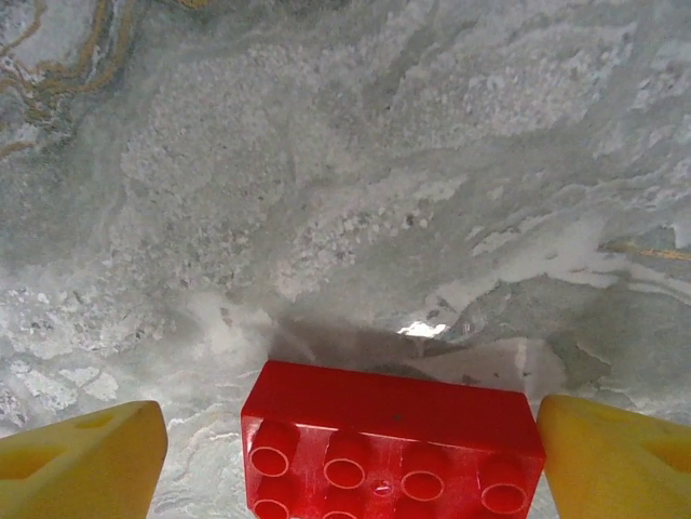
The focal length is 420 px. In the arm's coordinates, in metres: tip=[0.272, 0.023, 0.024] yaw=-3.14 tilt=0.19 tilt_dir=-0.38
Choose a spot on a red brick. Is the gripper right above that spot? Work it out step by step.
Red brick: at (389, 443)
Where the gripper would land: (351, 419)
Offset right in the picture ≈ 0.009 m
Offset up in the picture ≈ -0.001 m
Picture right, in the arm's axes = (cos(yaw), sin(yaw)) = (cos(-3.14), sin(-3.14)) = (-1.000, -0.002)
Picture up, in the arm's axes = (-sin(yaw), cos(yaw)) = (0.002, -1.000)
Move = offset right * picture right + offset up * picture up = 0.009 * (-1.000, -0.002) + (-0.001) * (0.002, -1.000) = (-0.009, 0.001) m
Target = tip + move = (0.272, 0.023) + (-0.009, 0.001) = (0.263, 0.024) m
Length of the move = sqrt((-0.009)^2 + 0.001^2) = 0.009 m
Lined up (within 0.02 m)? 0.009 < 0.02, so yes
